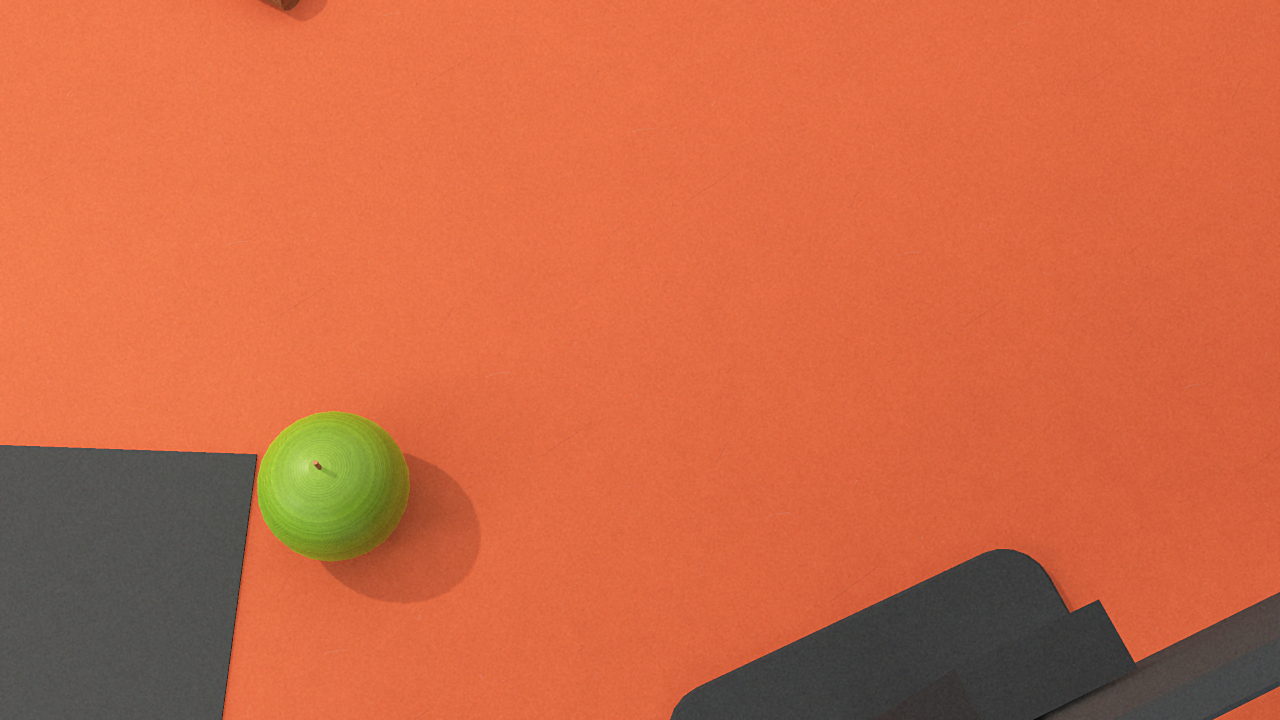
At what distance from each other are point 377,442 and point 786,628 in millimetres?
235

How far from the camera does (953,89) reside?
2.818 ft

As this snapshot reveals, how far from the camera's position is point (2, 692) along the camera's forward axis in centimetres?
73.7

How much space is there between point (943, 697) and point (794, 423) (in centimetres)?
30.4

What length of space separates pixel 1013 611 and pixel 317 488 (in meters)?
0.363

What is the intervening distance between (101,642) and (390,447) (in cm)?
18.7

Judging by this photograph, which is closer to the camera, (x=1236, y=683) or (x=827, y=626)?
(x=1236, y=683)

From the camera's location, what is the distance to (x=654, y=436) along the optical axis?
0.785 meters

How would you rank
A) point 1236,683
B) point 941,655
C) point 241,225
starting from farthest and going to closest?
point 241,225 > point 941,655 > point 1236,683

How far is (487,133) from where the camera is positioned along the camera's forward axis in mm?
849

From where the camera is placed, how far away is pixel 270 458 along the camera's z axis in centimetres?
71.8

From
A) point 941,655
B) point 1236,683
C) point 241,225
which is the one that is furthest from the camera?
point 241,225

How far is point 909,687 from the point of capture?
0.730 metres

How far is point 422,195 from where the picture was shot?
835 mm

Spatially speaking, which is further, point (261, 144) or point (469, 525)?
point (261, 144)

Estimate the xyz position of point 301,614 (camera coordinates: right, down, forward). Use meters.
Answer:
(-0.179, 0.135, 0.753)

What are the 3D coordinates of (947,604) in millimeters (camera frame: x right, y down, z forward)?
(161, 128, 744)

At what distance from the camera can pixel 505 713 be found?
73.5cm

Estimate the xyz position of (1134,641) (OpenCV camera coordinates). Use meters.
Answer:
(0.260, 0.148, 0.747)

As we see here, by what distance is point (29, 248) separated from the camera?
0.824 m

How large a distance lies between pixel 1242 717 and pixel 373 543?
0.457m

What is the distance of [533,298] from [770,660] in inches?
9.56
